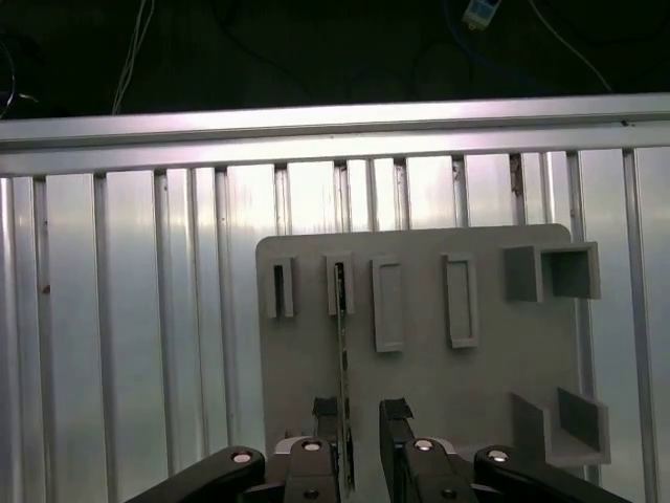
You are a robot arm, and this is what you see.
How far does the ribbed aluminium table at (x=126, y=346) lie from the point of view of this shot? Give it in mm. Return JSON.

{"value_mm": 269}

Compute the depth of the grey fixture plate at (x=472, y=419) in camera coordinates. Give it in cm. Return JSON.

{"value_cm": 27}

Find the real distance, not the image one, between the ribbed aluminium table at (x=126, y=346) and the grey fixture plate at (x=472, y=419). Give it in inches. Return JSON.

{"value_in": 9}

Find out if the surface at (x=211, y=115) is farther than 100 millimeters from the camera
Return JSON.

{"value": true}

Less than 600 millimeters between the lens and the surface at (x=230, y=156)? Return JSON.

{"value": true}

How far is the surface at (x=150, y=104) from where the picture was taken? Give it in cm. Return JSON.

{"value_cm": 110}

